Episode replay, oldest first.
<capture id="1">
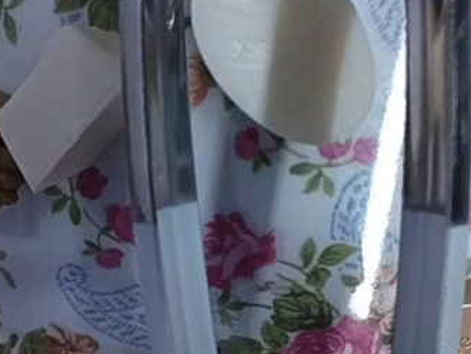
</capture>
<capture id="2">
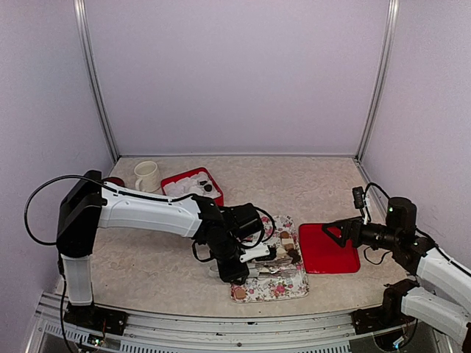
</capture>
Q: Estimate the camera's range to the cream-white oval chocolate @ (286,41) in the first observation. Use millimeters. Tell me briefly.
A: Depth: 84 mm.
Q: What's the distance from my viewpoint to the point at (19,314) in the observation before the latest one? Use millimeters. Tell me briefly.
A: I'd say 121 mm.
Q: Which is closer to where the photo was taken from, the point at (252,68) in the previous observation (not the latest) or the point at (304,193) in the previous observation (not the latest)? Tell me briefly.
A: Looks like the point at (252,68) in the previous observation (not the latest).
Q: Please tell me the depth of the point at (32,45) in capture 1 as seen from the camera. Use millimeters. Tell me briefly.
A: It's 100 mm away.
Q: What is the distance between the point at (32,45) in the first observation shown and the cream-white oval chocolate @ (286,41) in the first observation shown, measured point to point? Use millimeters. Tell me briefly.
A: It's about 55 mm.
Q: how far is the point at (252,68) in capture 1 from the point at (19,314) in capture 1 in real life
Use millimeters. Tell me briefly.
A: They're about 88 mm apart.
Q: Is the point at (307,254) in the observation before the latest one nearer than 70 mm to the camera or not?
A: no
